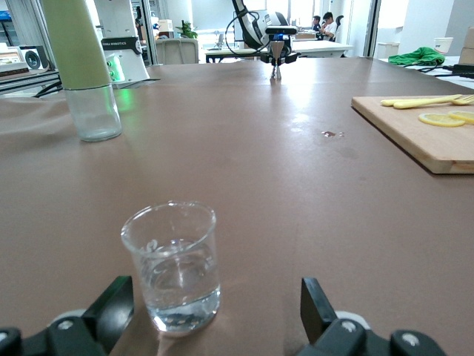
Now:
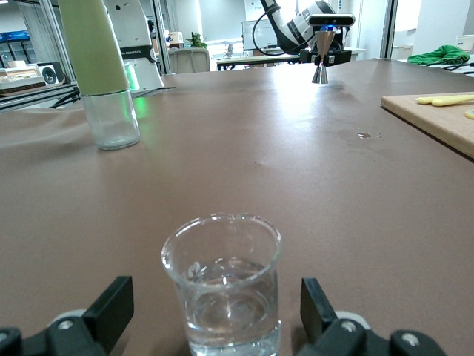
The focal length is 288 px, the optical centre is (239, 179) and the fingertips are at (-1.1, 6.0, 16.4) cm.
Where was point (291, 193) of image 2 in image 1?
[257, 187]
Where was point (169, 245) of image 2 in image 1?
[129, 225]
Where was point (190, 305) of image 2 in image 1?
[147, 273]
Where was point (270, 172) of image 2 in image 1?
[238, 166]
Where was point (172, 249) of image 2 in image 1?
[131, 228]
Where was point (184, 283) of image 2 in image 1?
[141, 255]
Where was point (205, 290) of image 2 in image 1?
[158, 260]
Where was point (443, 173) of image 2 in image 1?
[391, 172]
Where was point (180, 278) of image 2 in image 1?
[138, 251]
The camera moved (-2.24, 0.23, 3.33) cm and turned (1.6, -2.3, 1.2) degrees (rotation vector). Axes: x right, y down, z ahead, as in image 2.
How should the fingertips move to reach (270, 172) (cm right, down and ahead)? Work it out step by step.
Match in image 1: (238, 166)
Lens distortion: small
Without the rotation = (238, 166) rotated by (-1.6, 2.3, -1.2) degrees = (249, 174)
Parallax in x = 249 - 270 = -21 px
Pixels from centre = 249 - 239 = 10 px
Depth = (focal length * move right - pixels from centre * move ahead) / parallax = (288 * (-2.24) - 10 * 3.33) / (-21) = (-645.12 - 33.3) / (-21) = -678.42 / (-21) = 32.3 cm
Right of the camera = (x - centre x) * depth / focal length = (270 - 239) * 32.3 / 288 = 3.5 cm
Down from the camera = (y - centre y) * depth / focal length = (172 - 179) * 32.3 / 288 = -0.8 cm
From the fingertips = (right, down, depth) - fingertips = (3.5, -0.8, 32.3) - (-1.1, 6.0, 16.4) = (4.6, -6.8, 15.9) cm
Between the fingers? no
